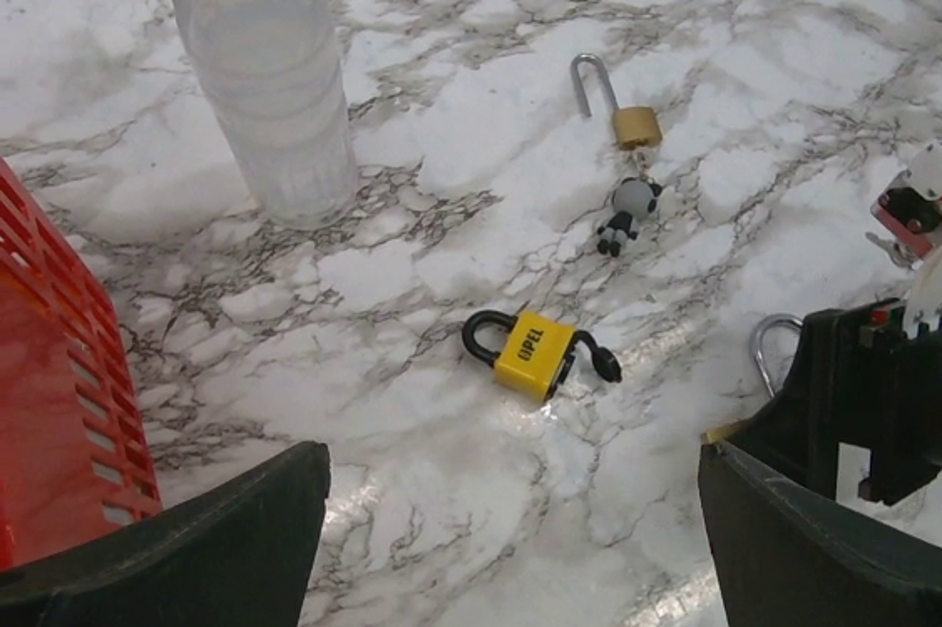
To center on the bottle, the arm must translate left.
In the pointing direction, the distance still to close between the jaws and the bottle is 8 inches.
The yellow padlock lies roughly 9 inches from the fingertips.
